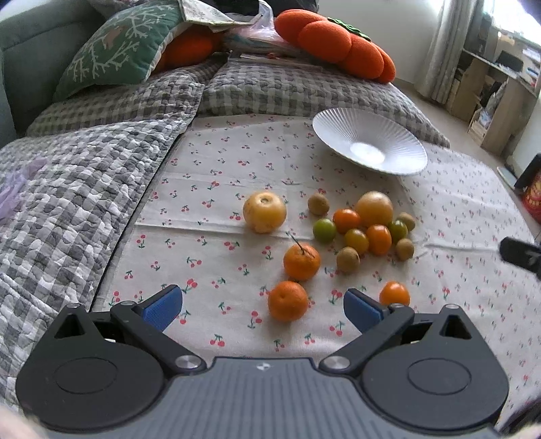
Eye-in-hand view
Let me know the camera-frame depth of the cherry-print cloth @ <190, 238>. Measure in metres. Depth: 0.292 metres.
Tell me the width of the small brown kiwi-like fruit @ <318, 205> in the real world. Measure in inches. Maybe 1.2 inches.
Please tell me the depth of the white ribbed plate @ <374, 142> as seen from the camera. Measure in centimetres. Maybe 43.1 centimetres.
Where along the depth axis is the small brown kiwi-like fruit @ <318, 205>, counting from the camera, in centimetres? 31.3 centimetres or so.
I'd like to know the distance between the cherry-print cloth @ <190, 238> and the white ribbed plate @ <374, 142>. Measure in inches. 14.9 inches
